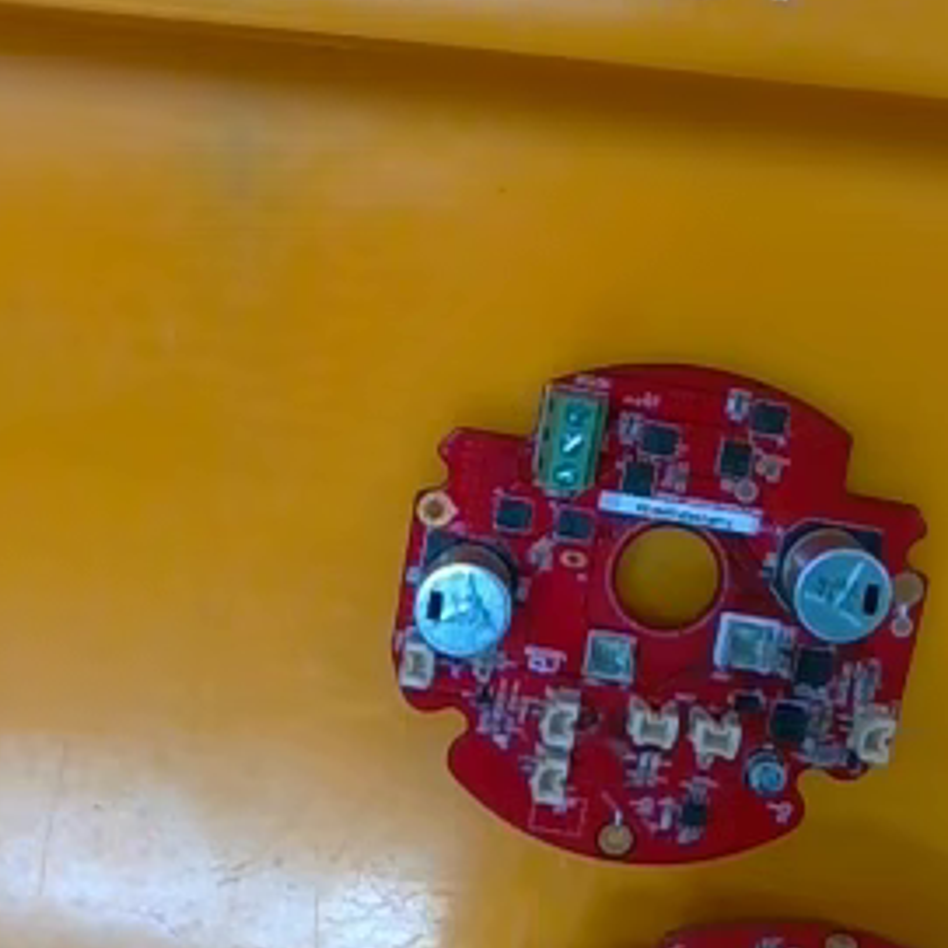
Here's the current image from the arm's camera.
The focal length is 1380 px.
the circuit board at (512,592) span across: 92 mm
